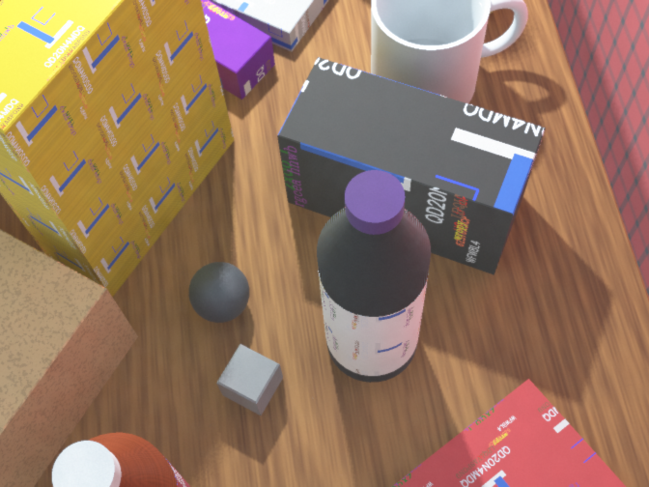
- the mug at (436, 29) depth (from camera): 728 millimeters.
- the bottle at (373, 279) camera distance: 478 millimeters.
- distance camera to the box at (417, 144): 590 millimeters.
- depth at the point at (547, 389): 610 millimeters.
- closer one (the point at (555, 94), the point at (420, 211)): The point at (420, 211).
